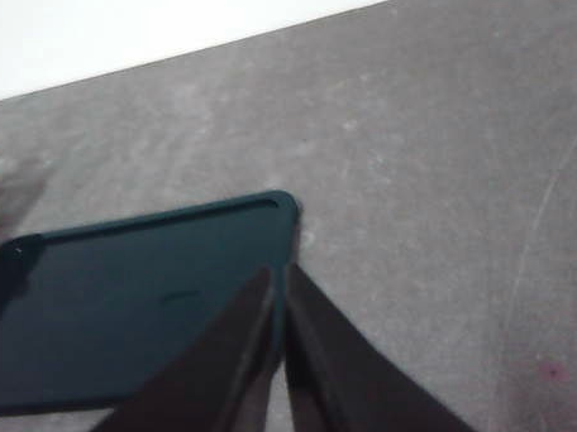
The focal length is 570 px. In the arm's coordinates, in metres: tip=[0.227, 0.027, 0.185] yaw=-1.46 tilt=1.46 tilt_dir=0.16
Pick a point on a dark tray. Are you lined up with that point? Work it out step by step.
Dark tray: at (103, 307)
Where the gripper would land if lowered straight down: below the picture
Error right in the picture ≈ -0.177 m
Error up in the picture ≈ 0.194 m
Picture right, in the arm's axes = (cos(yaw), sin(yaw)) = (cos(-1.46), sin(-1.46)) = (0.111, -0.994)
Picture up, in the arm's axes = (-sin(yaw), cos(yaw)) = (0.994, 0.111)
Move = error right · picture right + error up · picture up = -0.177 · (0.111, -0.994) + 0.194 · (0.994, 0.111) = (0.173, 0.197) m
New position = tip + move = (0.227, 0.027) + (0.173, 0.197) = (0.400, 0.224) m
Distance to move = √(0.173² + 0.197²) = 0.262 m
Lined up (within 0.02 m)? 0.262 ≥ 0.02, so no
